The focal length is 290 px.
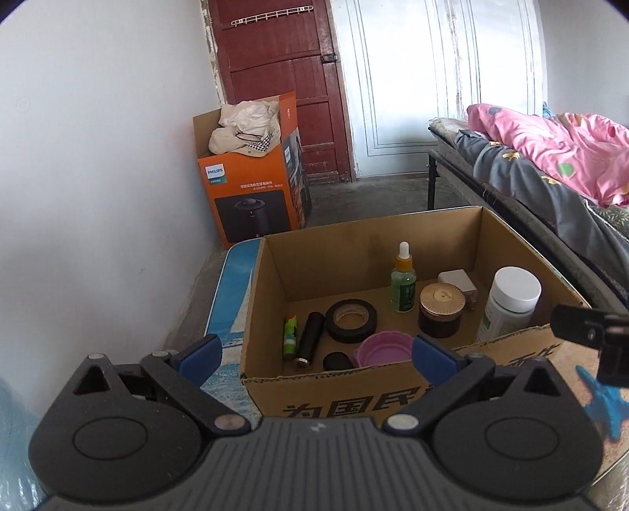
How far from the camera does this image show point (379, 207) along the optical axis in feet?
5.652

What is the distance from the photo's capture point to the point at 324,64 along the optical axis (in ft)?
5.323

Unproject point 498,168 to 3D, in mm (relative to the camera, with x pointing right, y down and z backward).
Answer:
(506, -284, -682)

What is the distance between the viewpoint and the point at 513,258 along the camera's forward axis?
1.000ft

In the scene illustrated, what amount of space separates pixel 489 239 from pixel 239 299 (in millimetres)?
384

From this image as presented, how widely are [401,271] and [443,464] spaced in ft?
1.043

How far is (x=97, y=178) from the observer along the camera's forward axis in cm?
71.8

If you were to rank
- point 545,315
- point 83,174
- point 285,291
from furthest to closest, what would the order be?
point 83,174, point 285,291, point 545,315

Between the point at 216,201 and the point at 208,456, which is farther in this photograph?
the point at 216,201

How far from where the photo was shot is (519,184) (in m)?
0.598

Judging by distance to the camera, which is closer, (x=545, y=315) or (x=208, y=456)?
(x=208, y=456)

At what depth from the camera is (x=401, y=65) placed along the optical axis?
5.248 ft

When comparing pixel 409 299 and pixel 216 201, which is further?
pixel 216 201

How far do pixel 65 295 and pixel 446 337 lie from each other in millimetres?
871

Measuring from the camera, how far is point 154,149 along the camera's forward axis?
3.400ft

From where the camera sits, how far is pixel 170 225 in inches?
45.62

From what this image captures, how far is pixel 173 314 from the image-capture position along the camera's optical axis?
112.1 cm

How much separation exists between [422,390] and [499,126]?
969 mm

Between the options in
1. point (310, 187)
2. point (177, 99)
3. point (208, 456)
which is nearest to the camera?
point (208, 456)

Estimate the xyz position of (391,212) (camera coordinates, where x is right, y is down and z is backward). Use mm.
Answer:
(429, -334, -1662)

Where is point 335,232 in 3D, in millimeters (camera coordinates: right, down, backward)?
(22, -47, -375)

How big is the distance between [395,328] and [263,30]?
206.3 centimetres

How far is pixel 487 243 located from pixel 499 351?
8.34 inches
